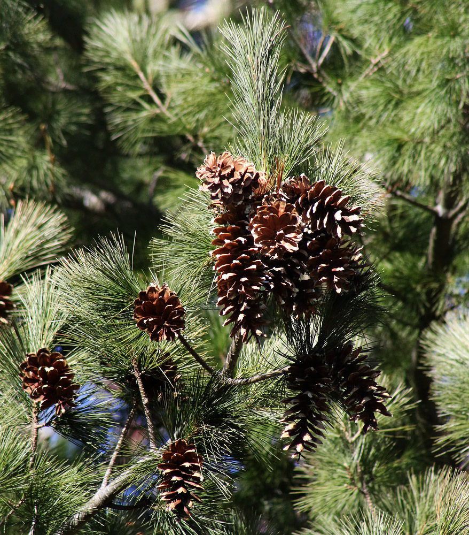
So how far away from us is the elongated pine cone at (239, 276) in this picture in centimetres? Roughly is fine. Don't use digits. Seventy-nine centimetres
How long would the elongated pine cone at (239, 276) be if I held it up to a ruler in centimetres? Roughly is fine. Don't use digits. Thirteen centimetres
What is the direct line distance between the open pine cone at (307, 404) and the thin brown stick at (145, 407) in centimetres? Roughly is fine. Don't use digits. Eighteen centimetres
